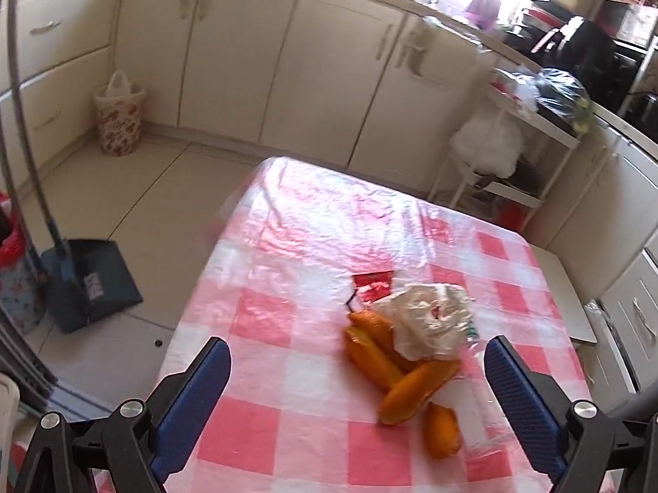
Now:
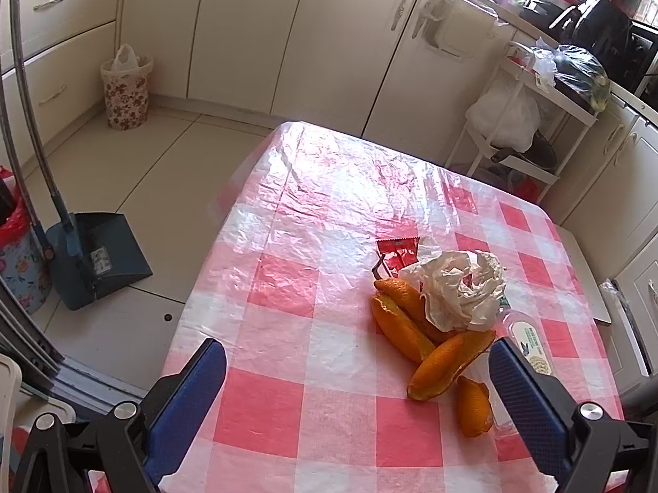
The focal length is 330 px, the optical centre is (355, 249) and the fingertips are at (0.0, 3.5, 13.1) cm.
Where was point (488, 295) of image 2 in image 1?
[453, 326]
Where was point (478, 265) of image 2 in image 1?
[447, 298]
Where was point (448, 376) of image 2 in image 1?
[416, 402]
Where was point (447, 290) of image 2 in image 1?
[415, 322]
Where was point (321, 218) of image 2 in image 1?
[300, 253]
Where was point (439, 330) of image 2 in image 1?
[407, 359]
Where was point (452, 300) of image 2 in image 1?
[419, 331]
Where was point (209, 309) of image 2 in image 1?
[194, 339]
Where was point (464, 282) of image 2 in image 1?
[432, 314]
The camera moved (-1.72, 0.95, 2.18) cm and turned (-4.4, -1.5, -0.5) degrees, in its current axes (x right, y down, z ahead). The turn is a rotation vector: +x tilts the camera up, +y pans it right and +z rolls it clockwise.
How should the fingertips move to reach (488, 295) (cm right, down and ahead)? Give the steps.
Same point in image 1: (453, 326)
Lens distortion: too large to triangulate
Depth ≈ 26.1 cm
Right of the camera ≈ 11.2 cm
Down from the camera ≈ 3.9 cm
Offset = (right, down, depth) - fingertips = (11.2, 3.9, 26.1) - (0.0, 3.5, 13.1) = (11.2, 0.4, 13.0) cm
Between the fingers? no
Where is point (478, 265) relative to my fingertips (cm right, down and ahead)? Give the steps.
Same point in image 1: (447, 298)
Lens distortion: too large to triangulate
Depth ≈ 28.5 cm
Right of the camera ≈ 11.2 cm
Down from the camera ≈ 1.5 cm
Offset = (right, down, depth) - fingertips = (11.2, 1.5, 28.5) - (0.0, 3.5, 13.1) = (11.2, -2.0, 15.4) cm
Between the fingers? no
